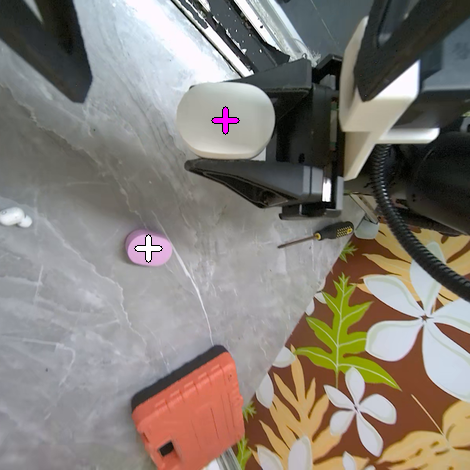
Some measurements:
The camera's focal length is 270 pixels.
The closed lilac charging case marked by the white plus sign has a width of 60mm.
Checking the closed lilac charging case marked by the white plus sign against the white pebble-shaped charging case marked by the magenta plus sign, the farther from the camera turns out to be the closed lilac charging case.
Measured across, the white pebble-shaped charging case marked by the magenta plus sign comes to 59mm.
